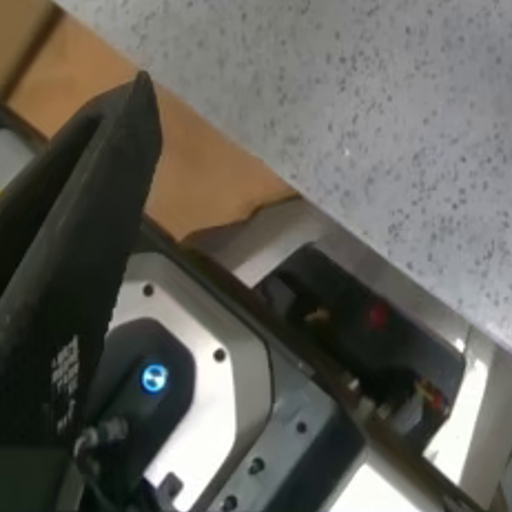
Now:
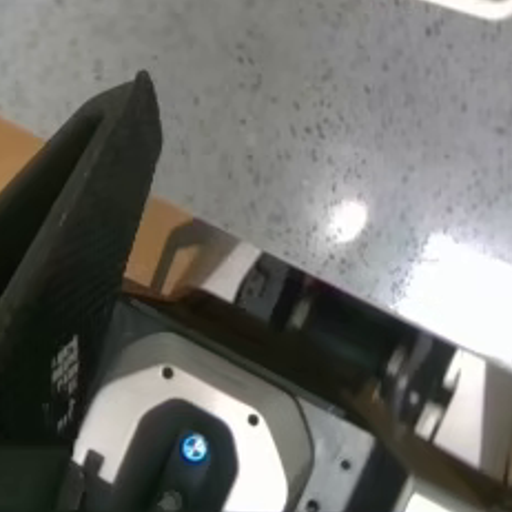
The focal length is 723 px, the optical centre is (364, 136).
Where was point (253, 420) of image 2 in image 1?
[220, 355]
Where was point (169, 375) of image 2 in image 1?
[148, 293]
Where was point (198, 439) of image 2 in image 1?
[160, 369]
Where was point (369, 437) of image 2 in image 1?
[331, 402]
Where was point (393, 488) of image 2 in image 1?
[344, 457]
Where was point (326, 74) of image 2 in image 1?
[372, 9]
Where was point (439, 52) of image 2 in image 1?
[485, 4]
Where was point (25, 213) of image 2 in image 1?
on the gripper
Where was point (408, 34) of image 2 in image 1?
out of view
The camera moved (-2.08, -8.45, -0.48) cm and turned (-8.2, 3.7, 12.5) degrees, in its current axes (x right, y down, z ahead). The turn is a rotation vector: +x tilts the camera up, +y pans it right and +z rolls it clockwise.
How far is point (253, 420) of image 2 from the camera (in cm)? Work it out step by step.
In image 1: (220, 355)
Lens distortion: small
With the camera's turn undone = (220, 355) rotated by (8.2, -3.7, -12.5) degrees = (216, 279)
Parallax in y = 279 - 420 = -141 px
Pixels from centre = 279 - 136 = 143 px
Depth = (focal length * move down - pixels from centre * move ahead) / parallax = (723 * (-8.45) - 143 * (-0.48)) / (-141) = (-6109.35 - (-68.64)) / (-141) = -6040.71 / (-141) = 42.8 cm
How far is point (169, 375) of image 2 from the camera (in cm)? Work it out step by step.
In image 1: (148, 293)
Lens distortion: small
With the camera's turn undone = (148, 293) rotated by (8.2, -3.7, -12.5) degrees = (131, 238)
Parallax in y = 238 - 375 = -137 px
Pixels from centre = 238 - 136 = 102 px
Depth = (focal length * move down - pixels from centre * move ahead) / parallax = (723 * (-8.45) - 102 * (-0.48)) / (-137) = (-6109.35 - (-48.96)) / (-137) = -6060.39 / (-137) = 44.2 cm
